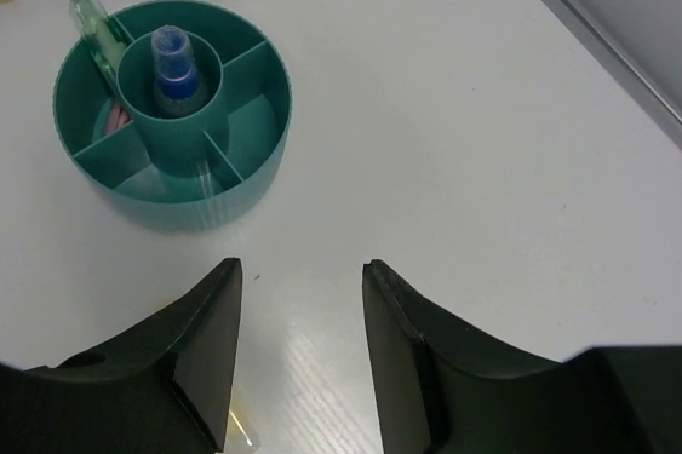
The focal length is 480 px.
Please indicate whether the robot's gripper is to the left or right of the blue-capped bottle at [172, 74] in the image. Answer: right
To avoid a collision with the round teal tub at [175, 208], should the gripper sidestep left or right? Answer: right
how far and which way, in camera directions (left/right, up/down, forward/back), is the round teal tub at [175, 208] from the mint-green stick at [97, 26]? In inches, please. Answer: right 2.0 in, then down 4.5 in, then back 0.3 in
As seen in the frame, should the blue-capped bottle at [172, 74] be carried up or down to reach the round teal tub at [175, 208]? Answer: down
